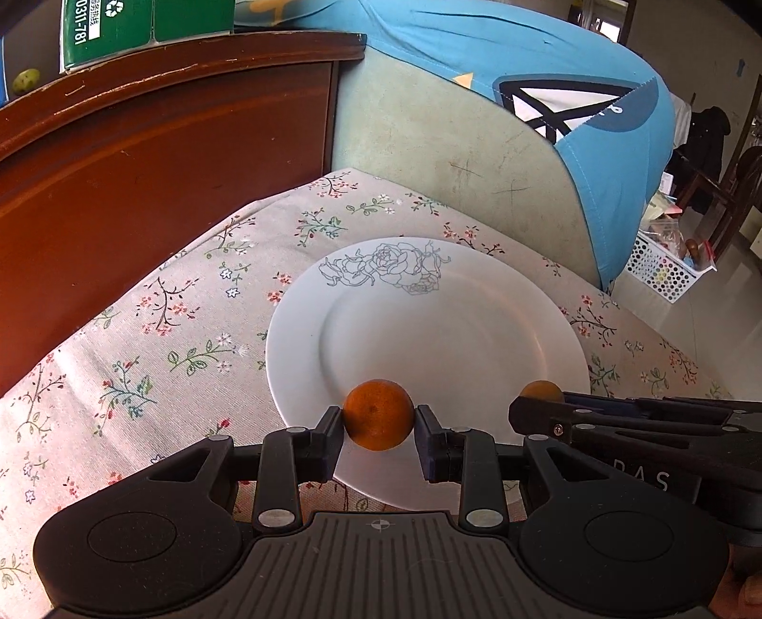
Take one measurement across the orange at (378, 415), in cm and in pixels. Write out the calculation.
Physical size ≈ 3.0 cm
Edge pixels: (378, 379), (378, 450)
Size in the image = 450 − 379 = 71 px
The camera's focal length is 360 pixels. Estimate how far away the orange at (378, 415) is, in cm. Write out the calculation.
Depth = focal length × physical size / size in the image = 360 × 3.0 / 71 = 15.2 cm
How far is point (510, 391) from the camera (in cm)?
20.4
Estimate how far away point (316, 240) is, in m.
0.279
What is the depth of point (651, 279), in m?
0.935
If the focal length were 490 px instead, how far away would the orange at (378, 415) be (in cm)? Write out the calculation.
Depth = focal length × physical size / size in the image = 490 × 3.0 / 71 = 20.7 cm
